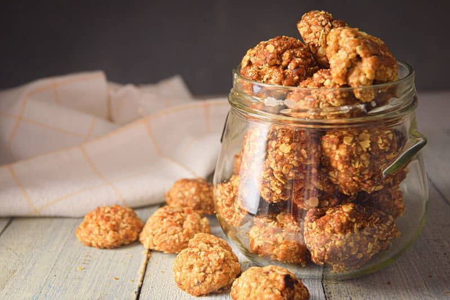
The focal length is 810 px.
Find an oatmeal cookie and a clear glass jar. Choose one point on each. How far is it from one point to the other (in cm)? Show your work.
Oatmeal cookie: pixel (347, 234), depth ≈ 42.2 cm
Clear glass jar: pixel (322, 175), depth ≈ 42.4 cm
Offset across the image ≈ 3.3 cm
Depth offset = 42.4 - 42.2 = 0.2 cm
Straight-line distance = √(offset across the image² + depth offset²) = √(3.3² + 0.2²) = 3.3 cm
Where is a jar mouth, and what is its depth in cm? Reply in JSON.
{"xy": [334, 115], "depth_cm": 41.4}
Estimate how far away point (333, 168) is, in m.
0.42
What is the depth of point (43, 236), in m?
0.53
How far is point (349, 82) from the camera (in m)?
0.41
